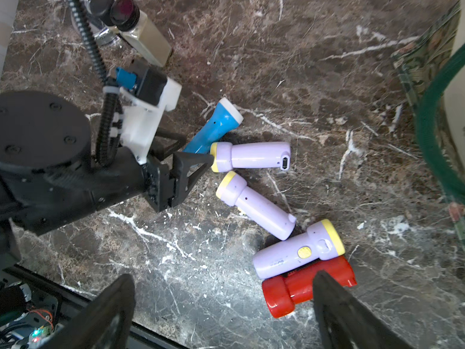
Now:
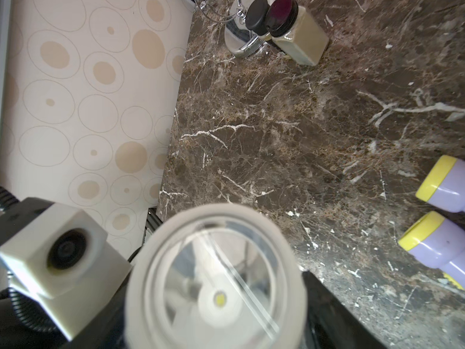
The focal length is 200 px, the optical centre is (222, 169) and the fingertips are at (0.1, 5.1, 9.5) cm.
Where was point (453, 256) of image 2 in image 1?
[238, 194]
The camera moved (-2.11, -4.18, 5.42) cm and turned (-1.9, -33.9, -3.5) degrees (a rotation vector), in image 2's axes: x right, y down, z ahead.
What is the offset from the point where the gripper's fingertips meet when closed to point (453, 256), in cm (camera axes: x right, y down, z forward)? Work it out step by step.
In image 1: (238, 194)
Lens distortion: small
Without the rotation = (238, 194) rotated by (1.9, 33.9, 3.5) degrees = (378, 198)
Disparity in x = 378 - 453 = -75 px
Pixels from centre = 378 - 222 = 156 px
Depth = (focal length * move right - pixels from centre * move ahead) / disparity = (200 * (-2.11) - 156 * 5.42) / (-75) = (-422 - 845.52) / (-75) = -1267.52 / (-75) = 16.9 cm
Right of the camera ~ 19.6 cm
Down from the camera ~ 6.8 cm
Offset = (right, down, depth) - fingertips = (19.6, 6.8, 16.9) - (0.1, 5.1, 9.5) = (19.5, 1.7, 7.4) cm
Between the fingers? no
